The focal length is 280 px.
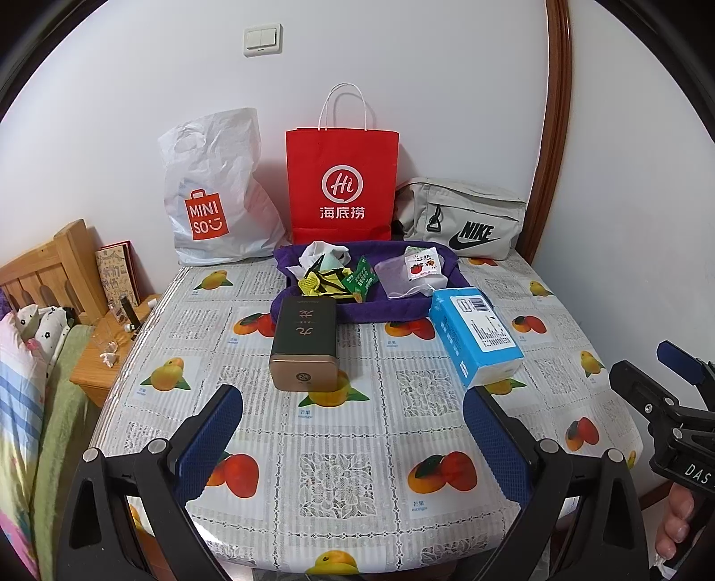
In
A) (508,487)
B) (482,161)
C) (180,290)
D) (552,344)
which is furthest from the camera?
(482,161)

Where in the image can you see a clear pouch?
(395,278)

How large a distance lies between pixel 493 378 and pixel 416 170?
54.1 cm

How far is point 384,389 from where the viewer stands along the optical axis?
0.35m

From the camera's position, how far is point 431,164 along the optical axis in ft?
2.04

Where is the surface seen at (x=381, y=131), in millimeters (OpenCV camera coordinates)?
(58, -359, 464)

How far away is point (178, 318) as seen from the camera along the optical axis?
1.392 feet

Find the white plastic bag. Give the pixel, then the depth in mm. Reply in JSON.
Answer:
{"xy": [215, 192], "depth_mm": 427}

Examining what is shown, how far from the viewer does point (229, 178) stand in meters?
0.42

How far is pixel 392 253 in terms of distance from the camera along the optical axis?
596mm

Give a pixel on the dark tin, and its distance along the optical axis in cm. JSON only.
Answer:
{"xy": [304, 344], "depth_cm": 32.0}

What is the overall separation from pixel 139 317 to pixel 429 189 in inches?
35.00

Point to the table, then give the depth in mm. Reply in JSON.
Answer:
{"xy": [340, 465], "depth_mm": 268}

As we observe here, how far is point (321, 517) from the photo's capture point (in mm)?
220

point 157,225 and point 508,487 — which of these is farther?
point 157,225

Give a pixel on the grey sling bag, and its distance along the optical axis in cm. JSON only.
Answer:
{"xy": [465, 219], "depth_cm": 57.4}

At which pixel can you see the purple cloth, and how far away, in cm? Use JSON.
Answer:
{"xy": [402, 309], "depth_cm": 43.3}

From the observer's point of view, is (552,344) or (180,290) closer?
(552,344)

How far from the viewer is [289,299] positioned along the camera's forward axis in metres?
0.38

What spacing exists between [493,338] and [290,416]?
0.29 m

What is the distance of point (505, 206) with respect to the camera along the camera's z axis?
1.909 feet

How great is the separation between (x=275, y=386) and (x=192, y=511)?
19.9cm

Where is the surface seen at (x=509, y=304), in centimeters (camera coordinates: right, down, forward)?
(32.5, -1.3, 50.4)
